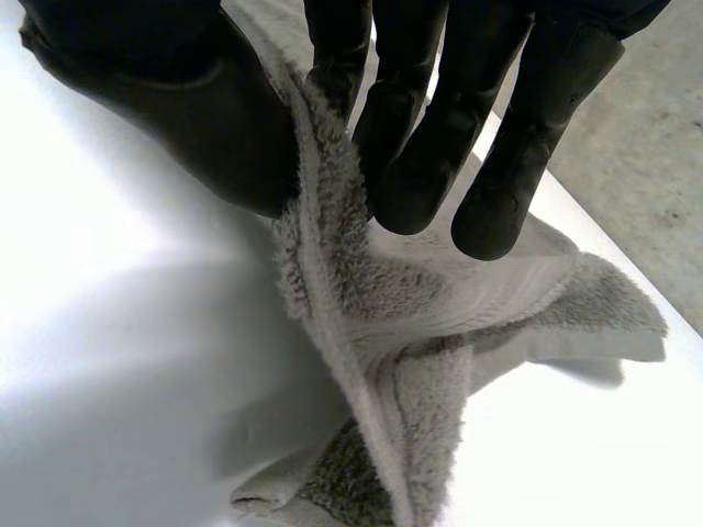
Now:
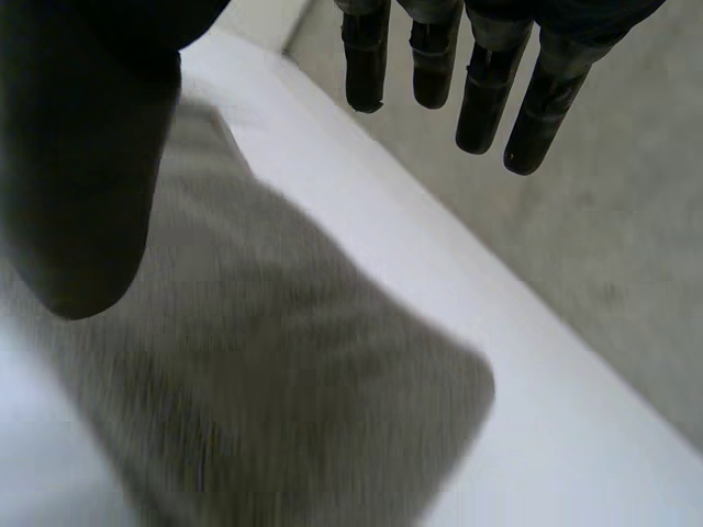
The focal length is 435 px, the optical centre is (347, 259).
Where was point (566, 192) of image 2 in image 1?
[638, 109]
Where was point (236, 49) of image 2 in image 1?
out of view
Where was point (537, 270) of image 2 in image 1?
[596, 191]
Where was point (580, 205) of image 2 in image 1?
[652, 123]
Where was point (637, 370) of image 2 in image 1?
[690, 295]
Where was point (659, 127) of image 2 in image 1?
out of view
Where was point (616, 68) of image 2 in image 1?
out of view
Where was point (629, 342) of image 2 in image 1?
[686, 266]
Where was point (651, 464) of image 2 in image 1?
[688, 372]
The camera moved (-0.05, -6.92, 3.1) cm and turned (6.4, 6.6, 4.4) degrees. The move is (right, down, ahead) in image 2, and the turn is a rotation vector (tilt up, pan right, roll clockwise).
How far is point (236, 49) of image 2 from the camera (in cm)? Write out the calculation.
Same point in image 1: out of view, so can't triangulate
Estimated depth ≈ 73.7 cm
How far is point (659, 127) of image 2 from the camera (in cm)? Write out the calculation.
Same point in image 1: out of view, so can't triangulate
Estimated depth ≈ 55.1 cm
